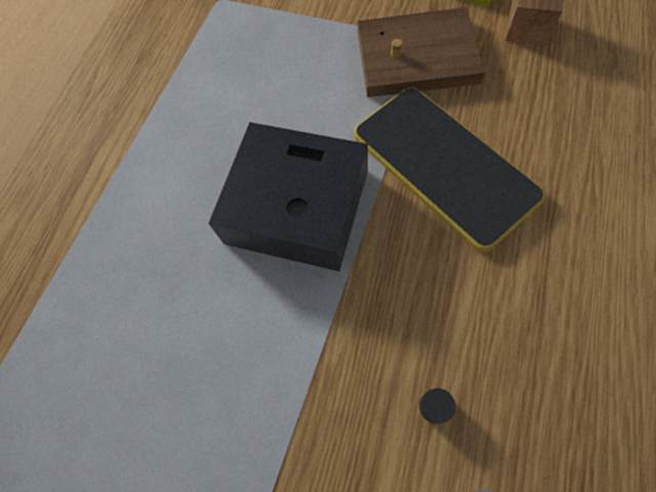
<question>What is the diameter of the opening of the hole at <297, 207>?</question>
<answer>0.015 metres</answer>
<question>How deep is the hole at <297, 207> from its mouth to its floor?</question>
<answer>0.005 metres</answer>
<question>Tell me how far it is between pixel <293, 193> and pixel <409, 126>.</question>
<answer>0.123 metres</answer>
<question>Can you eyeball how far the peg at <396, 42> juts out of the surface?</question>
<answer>0.013 metres</answer>
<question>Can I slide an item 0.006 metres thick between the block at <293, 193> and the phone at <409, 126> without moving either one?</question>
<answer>Yes</answer>
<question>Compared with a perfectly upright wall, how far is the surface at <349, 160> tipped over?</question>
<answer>90°</answer>
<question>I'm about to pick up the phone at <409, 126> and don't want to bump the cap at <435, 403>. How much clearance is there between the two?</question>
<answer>0.107 metres</answer>
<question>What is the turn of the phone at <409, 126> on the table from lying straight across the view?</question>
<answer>50°</answer>
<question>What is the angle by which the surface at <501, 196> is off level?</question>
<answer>0°</answer>
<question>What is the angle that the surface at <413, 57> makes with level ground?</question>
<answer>0°</answer>
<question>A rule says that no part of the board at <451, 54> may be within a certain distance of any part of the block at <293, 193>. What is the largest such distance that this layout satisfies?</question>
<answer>0.074 metres</answer>
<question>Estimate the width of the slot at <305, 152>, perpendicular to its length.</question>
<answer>0.010 metres</answer>
